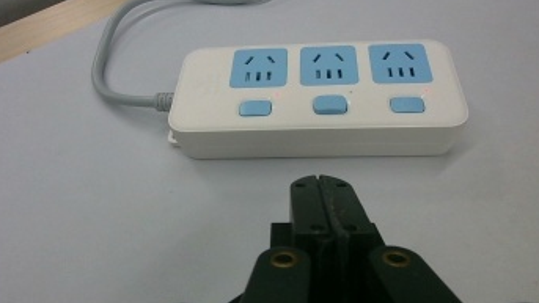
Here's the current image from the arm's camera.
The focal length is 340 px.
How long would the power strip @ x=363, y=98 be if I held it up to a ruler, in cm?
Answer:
17cm.
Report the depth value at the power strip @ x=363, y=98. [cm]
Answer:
19cm.
